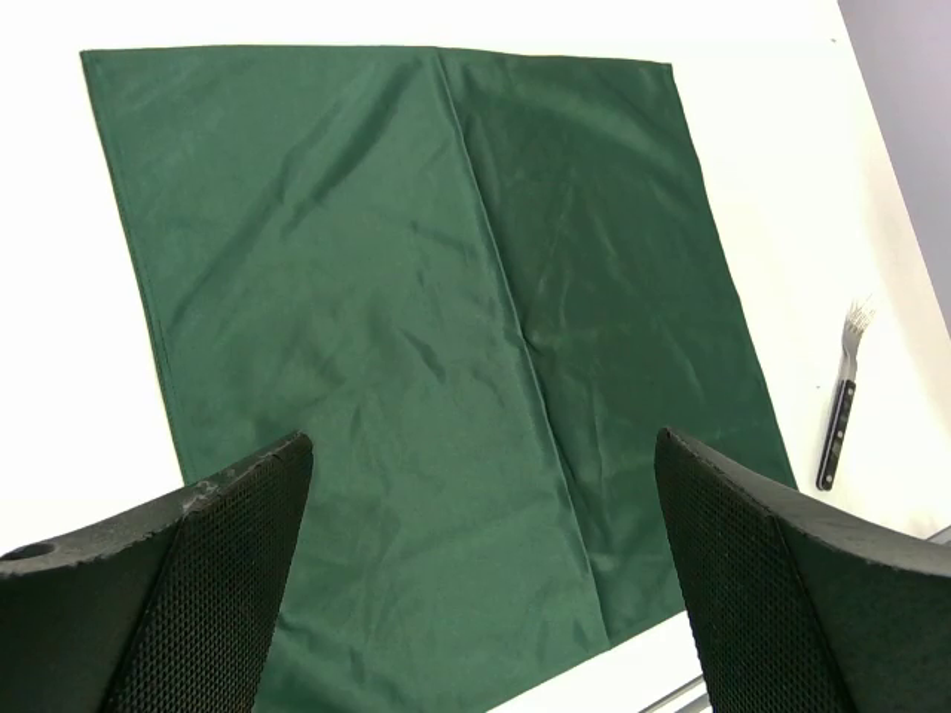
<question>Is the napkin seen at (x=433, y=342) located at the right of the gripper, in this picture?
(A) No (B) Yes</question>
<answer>(A)</answer>
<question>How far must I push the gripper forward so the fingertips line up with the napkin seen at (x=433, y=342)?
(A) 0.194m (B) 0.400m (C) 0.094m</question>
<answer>(A)</answer>
